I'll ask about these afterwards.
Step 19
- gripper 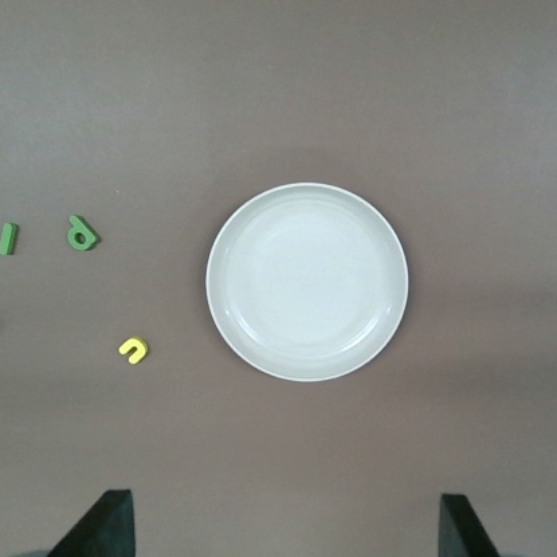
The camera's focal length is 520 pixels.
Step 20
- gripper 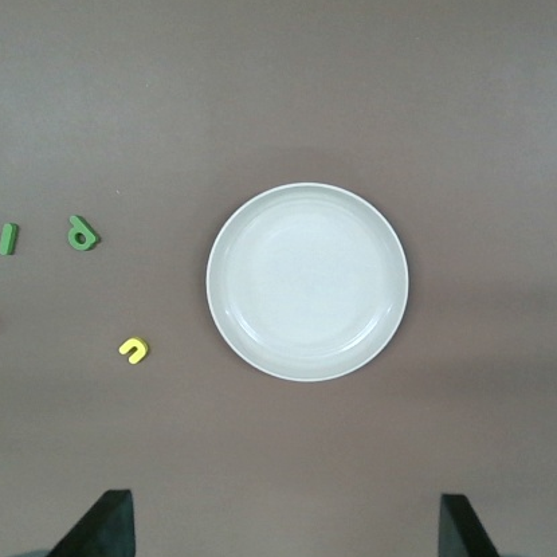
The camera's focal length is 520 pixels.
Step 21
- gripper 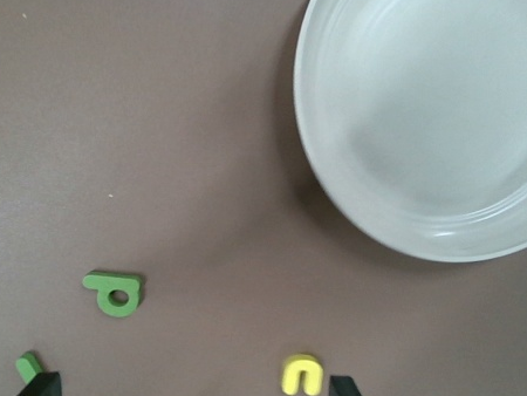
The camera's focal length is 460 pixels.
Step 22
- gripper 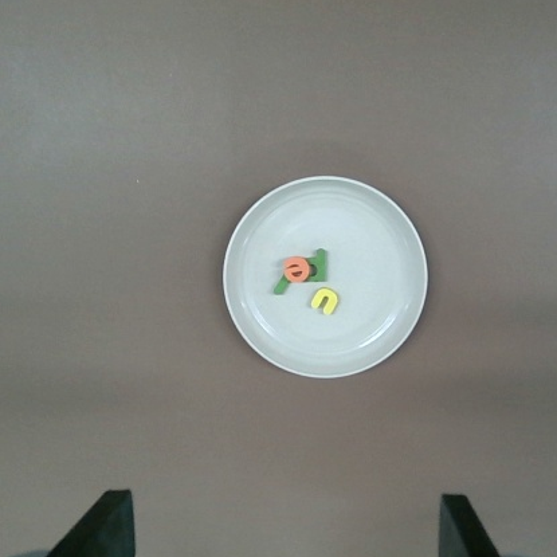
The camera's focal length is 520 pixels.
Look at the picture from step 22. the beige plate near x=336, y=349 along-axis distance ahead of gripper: 376 mm
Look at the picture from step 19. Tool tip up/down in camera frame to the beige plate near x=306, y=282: up
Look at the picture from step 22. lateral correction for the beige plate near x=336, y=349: right
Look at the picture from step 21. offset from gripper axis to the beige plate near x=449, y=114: right by 139 mm, up by 109 mm
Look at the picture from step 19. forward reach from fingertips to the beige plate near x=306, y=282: 375 mm
